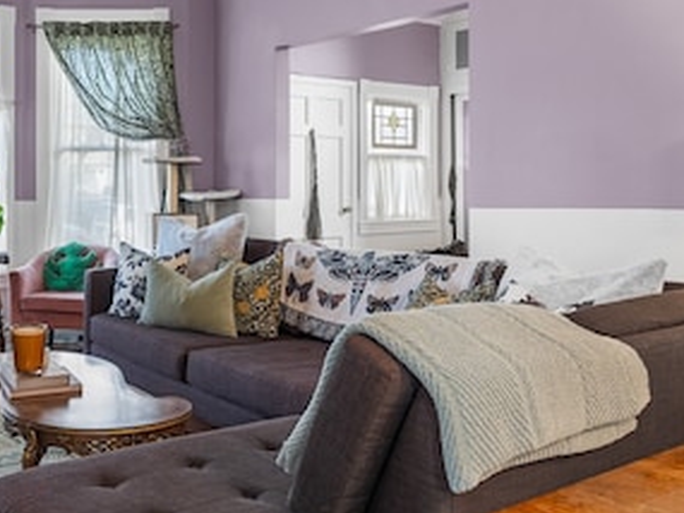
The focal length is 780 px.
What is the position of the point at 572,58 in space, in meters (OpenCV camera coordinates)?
(1.03, -0.93, 3.85)

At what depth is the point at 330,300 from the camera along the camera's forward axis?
378 cm

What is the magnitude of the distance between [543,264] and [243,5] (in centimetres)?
344

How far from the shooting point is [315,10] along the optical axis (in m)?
5.05

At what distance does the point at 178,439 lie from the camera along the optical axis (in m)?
2.14

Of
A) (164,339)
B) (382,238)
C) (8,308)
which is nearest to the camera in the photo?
(164,339)

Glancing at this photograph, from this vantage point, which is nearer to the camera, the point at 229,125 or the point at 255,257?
the point at 255,257

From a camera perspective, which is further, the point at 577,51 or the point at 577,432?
the point at 577,51

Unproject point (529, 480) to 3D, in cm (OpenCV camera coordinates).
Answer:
(33, 41, 160)

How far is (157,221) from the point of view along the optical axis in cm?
558

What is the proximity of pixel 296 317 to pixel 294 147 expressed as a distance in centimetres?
262

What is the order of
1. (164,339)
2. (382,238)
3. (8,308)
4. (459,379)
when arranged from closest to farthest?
(459,379) < (164,339) < (8,308) < (382,238)

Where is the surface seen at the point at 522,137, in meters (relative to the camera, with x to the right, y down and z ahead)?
(0.86, -0.60, 4.11)

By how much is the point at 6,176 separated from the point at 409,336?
15.2 feet

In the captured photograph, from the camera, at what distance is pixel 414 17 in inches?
181

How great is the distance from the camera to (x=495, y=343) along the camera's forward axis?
5.32ft

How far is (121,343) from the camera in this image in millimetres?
3976

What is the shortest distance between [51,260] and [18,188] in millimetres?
700

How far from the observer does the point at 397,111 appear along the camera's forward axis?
7005 millimetres

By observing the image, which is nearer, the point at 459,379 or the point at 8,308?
the point at 459,379

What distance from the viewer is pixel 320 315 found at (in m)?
3.81

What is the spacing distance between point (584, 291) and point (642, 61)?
1.40 metres

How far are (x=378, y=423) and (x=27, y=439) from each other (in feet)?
4.77
